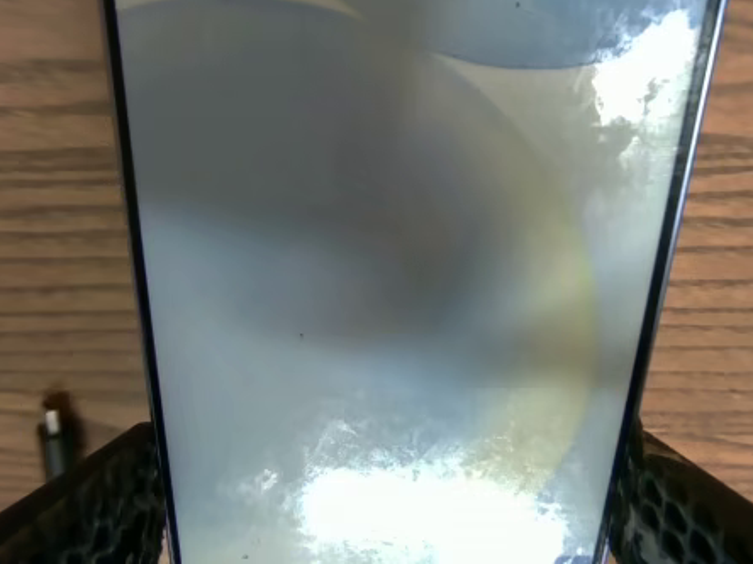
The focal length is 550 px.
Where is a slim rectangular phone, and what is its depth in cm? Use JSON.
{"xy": [407, 117], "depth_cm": 6.6}
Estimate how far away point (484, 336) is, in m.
0.075
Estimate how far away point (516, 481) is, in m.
0.083
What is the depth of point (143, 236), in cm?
7.3
